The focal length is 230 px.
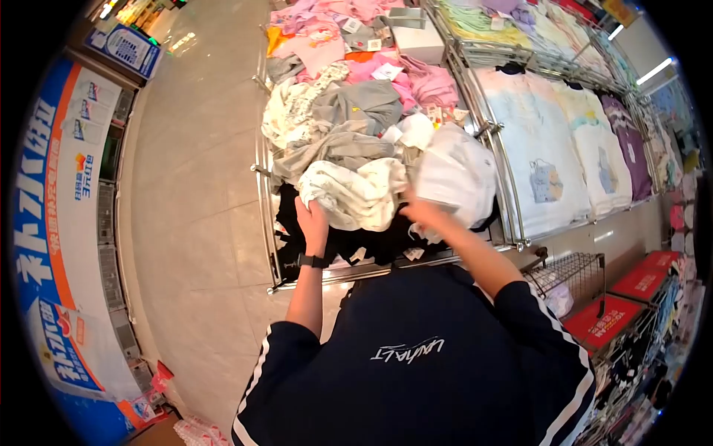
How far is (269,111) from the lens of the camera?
0.670 meters

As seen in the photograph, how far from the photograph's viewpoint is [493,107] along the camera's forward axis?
0.681m

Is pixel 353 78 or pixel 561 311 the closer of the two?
pixel 353 78

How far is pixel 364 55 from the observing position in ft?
2.281

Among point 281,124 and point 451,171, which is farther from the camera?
point 281,124

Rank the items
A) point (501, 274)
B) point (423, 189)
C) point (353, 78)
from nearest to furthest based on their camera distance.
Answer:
point (501, 274) → point (423, 189) → point (353, 78)

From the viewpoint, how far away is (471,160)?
0.492m

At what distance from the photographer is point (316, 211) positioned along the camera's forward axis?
48.8 cm

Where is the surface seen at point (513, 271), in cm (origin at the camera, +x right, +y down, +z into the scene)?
(26.9, 7.9, 34.4)

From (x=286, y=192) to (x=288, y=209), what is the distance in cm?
6.2

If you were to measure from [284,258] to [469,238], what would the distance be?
0.557m

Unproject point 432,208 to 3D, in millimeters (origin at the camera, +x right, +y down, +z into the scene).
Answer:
(158, -45, 520)

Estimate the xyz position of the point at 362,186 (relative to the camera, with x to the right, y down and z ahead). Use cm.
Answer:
(-0.6, -10.3, 58.1)

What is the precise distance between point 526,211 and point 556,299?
66.6 cm

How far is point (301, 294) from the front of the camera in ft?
1.452

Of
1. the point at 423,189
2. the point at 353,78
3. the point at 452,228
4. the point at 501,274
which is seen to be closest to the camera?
the point at 501,274

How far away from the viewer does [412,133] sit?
2.129 feet

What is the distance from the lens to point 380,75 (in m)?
0.635

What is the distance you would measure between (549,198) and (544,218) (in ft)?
0.266

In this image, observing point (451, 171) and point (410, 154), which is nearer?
point (451, 171)

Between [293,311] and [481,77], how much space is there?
3.325ft

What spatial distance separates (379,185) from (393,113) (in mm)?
221

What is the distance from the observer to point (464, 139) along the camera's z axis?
1.665 ft
